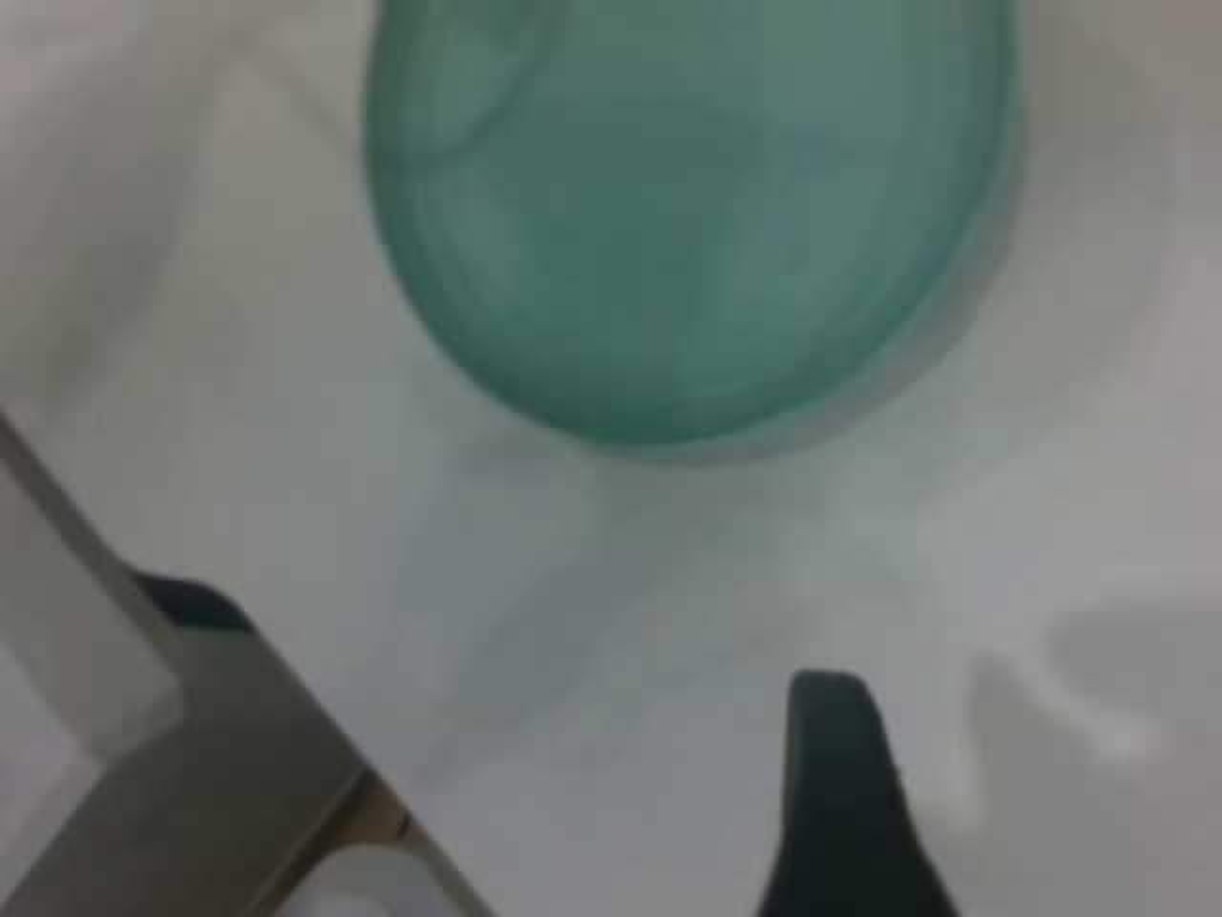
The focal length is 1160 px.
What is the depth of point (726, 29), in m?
0.395
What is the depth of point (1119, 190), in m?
0.344
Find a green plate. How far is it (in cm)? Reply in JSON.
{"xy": [688, 211], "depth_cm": 38.9}
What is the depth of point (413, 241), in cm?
42.1
